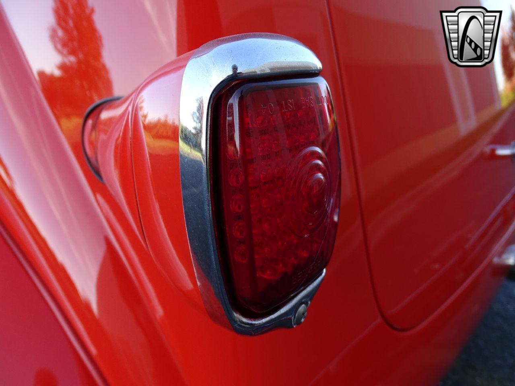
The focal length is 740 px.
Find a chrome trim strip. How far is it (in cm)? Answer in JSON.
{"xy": [196, 157], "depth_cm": 33.8}
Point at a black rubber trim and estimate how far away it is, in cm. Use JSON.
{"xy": [82, 130], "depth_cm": 43.5}
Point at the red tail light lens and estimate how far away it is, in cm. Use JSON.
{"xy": [275, 187], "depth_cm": 37.0}
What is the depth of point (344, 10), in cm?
46.0
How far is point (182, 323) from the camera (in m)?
0.42
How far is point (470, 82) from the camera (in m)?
0.60
